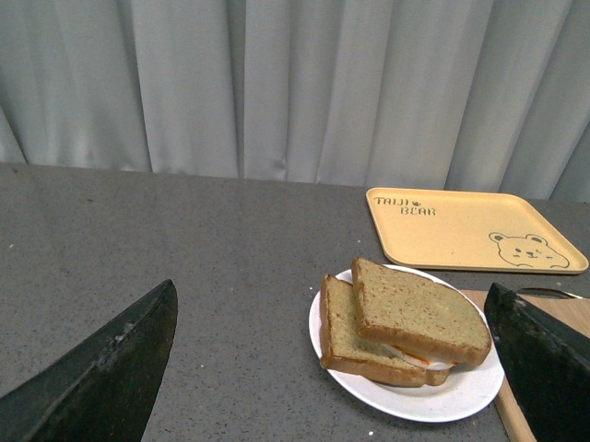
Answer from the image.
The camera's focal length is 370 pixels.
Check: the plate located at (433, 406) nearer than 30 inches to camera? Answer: Yes
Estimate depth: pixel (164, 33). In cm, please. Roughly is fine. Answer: 59 centimeters
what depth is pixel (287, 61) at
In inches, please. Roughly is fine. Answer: 24 inches
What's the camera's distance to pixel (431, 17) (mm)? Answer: 569 millimeters
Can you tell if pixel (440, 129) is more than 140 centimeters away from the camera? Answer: No
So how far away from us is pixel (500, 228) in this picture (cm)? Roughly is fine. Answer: 64 centimeters
